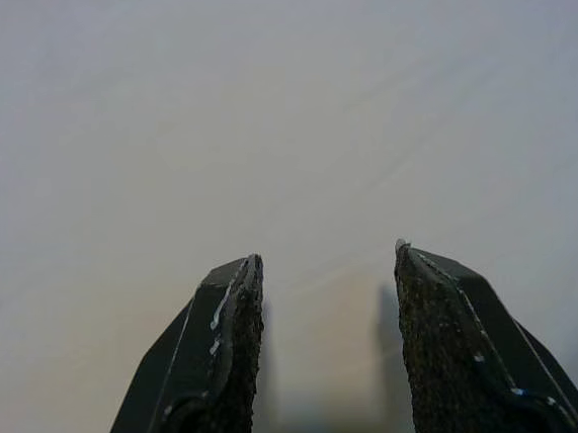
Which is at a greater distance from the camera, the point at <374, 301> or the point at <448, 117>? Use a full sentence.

Of the point at <374, 301> and the point at <448, 117>, the one with the larger depth is the point at <448, 117>.

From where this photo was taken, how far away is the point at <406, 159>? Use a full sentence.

The point at <406, 159> is at a depth of 159 millimetres.

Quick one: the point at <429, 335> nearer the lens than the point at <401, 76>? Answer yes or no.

yes

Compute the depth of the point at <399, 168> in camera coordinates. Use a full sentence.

The distance between the camera and the point at <399, 168> comes out to 157 millimetres.

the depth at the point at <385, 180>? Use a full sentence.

In this image, the depth of the point at <385, 180> is roughly 155 millimetres.

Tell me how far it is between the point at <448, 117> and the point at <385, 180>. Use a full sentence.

The distance of the point at <448, 117> from the point at <385, 180> is about 40 millimetres.

